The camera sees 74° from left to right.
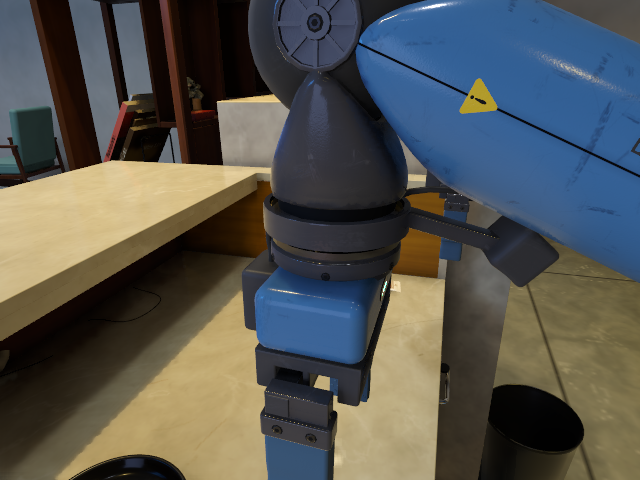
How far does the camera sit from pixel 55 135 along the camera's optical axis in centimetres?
471.7

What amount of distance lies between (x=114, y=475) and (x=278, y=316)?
0.419 meters

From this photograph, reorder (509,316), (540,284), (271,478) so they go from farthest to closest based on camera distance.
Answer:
1. (540,284)
2. (509,316)
3. (271,478)

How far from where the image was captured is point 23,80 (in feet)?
15.011

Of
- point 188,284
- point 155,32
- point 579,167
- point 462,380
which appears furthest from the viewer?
point 155,32

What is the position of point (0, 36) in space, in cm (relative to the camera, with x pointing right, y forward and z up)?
(-338.6, 445.9, 215.6)

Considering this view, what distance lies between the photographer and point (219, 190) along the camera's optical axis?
809 mm

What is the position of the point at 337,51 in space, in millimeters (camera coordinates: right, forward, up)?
(6, 142, 64)

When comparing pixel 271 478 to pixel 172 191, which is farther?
pixel 172 191

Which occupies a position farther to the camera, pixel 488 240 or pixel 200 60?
pixel 200 60

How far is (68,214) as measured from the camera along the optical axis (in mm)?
683

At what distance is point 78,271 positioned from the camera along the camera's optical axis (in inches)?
19.87

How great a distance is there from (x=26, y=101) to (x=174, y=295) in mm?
5085

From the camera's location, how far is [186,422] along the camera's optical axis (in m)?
0.549

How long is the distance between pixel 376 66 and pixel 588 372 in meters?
2.143

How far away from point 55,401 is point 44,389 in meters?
0.039

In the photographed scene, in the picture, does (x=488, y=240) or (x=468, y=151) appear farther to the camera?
(x=488, y=240)

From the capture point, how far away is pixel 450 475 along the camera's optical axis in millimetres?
1177

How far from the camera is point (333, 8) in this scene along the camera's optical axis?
0.139 meters

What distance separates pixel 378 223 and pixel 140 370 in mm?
599

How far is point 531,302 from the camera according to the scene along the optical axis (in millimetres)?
2394

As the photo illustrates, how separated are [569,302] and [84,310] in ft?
8.057

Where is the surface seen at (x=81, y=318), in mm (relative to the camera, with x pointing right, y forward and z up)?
(-448, 791, -148)
